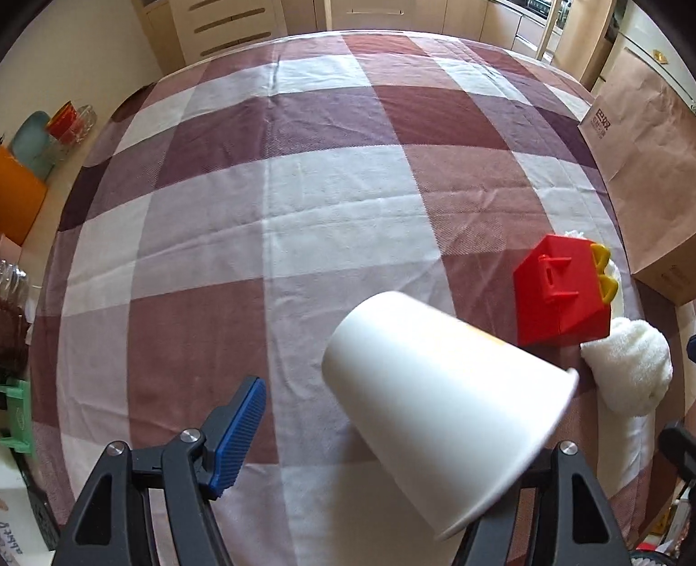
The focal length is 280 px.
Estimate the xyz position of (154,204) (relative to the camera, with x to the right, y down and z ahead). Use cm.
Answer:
(-16.6, -7.1, 19.2)

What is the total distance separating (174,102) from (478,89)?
0.393m

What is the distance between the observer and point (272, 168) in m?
0.196

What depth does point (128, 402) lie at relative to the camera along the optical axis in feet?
0.444

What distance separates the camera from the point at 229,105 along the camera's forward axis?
0.246 metres

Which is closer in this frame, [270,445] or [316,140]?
[270,445]

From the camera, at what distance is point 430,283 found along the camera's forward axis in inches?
6.23

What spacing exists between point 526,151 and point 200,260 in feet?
0.979

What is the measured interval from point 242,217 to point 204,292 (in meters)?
0.058

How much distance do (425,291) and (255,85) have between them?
305 mm

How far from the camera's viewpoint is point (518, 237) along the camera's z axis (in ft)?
0.555

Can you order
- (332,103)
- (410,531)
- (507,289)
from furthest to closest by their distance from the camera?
1. (332,103)
2. (507,289)
3. (410,531)

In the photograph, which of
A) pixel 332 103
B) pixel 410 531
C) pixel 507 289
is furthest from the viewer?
pixel 332 103

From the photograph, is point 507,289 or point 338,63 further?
point 338,63

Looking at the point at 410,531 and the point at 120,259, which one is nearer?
the point at 410,531

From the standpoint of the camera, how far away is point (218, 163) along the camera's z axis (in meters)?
0.204

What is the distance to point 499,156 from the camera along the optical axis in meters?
0.200

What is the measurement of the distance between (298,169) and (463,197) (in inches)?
4.77

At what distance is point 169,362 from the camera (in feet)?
0.480

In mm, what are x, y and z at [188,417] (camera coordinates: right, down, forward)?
(-94, 79, 132)

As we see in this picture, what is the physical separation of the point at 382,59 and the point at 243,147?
0.764ft

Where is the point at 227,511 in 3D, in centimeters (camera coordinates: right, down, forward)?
(-7.4, 14.0, 11.6)

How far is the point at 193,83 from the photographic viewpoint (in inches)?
11.39
